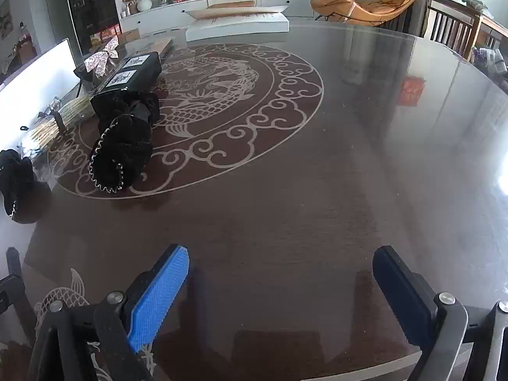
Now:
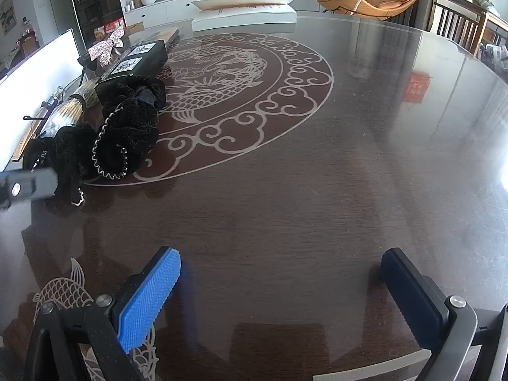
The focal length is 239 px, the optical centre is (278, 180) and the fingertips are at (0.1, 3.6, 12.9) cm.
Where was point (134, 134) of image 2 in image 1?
[129, 150]
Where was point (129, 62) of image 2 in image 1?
[123, 74]
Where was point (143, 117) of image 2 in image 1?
[137, 134]
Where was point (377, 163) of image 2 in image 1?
[367, 174]
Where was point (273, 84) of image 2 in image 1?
[264, 96]
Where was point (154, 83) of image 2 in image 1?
[148, 98]
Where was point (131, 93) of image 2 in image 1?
[125, 108]
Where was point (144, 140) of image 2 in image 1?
[139, 156]
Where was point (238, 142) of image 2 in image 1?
[229, 157]
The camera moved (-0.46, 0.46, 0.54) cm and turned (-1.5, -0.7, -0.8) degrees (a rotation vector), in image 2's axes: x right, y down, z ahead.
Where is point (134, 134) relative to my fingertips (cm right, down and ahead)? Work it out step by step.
In image 1: (129, 150)
Lens distortion: too large to triangulate
Depth: about 13.2 cm
Right of the camera: about -9.3 cm
Down from the camera: about -3.0 cm
Offset = (right, down, depth) - fingertips = (-9.3, -3.0, 13.2) - (0.1, 3.6, 12.9) = (-9.4, -6.6, 0.3) cm
Is that point where the fingertips would close? no
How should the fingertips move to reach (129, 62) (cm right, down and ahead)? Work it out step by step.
In image 1: (123, 74)
Lens distortion: too large to triangulate
Depth: about 21.3 cm
Right of the camera: about -17.4 cm
Down from the camera: about -13.8 cm
Offset = (right, down, depth) - fingertips = (-17.4, -13.8, 21.3) - (0.1, 3.6, 12.9) = (-17.5, -17.4, 8.4) cm
Is that point where the fingertips would close? no
